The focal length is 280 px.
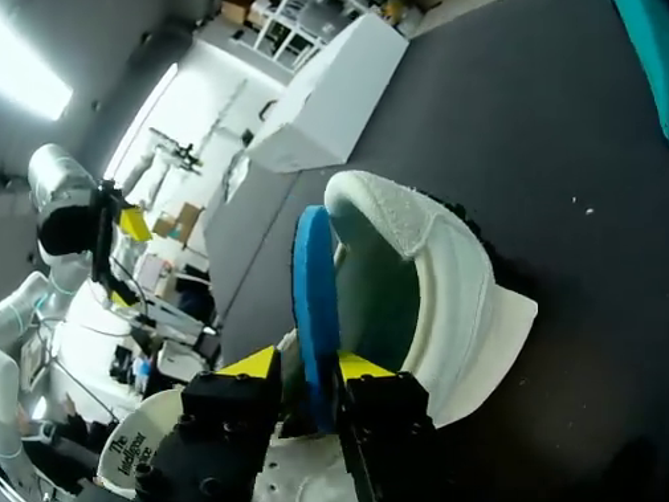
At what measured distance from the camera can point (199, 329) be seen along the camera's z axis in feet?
6.123

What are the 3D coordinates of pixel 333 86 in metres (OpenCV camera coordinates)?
(0.003, -0.240, 0.362)

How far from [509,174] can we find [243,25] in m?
5.663

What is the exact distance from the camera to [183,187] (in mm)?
3944

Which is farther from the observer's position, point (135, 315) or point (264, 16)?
point (264, 16)

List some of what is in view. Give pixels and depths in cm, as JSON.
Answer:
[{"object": "blue underside", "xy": [313, 294], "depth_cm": 10.4}]

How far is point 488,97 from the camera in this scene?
211mm

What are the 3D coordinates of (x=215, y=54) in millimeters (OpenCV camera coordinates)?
(-2019, -3503, 3755)

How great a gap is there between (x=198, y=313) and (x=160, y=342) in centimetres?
45.6

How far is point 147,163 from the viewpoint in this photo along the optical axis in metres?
1.291

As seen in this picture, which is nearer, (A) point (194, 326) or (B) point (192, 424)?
(B) point (192, 424)

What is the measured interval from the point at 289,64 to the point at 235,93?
1449 millimetres

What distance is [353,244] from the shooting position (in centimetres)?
14.4

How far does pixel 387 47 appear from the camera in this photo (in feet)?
1.277

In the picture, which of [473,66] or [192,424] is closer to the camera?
[192,424]

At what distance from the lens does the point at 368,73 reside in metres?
0.384

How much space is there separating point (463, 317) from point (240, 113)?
5.039 metres

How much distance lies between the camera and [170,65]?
11.070 feet
